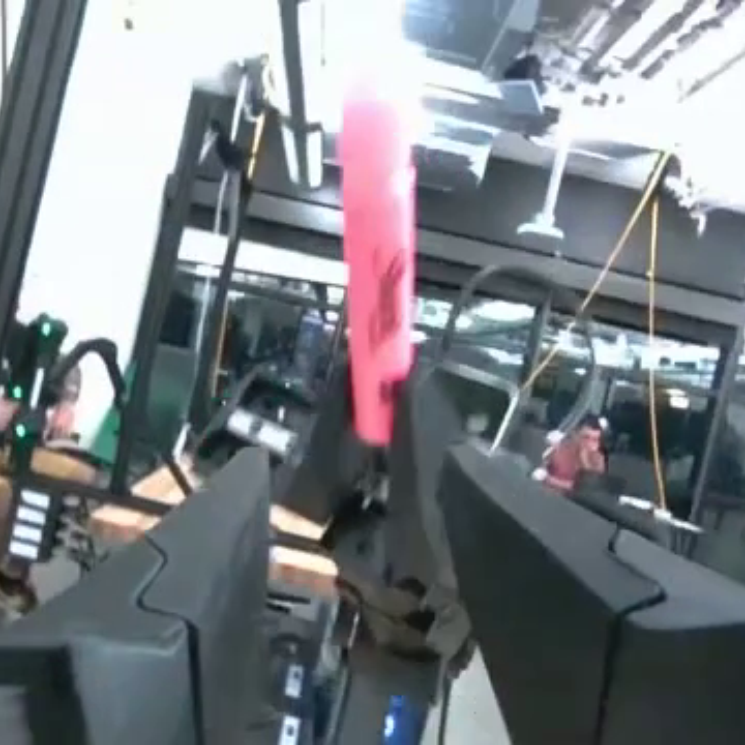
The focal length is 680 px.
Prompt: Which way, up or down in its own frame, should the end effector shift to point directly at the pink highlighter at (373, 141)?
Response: Up.

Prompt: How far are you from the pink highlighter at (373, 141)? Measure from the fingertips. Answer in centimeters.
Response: 8.2 centimetres.

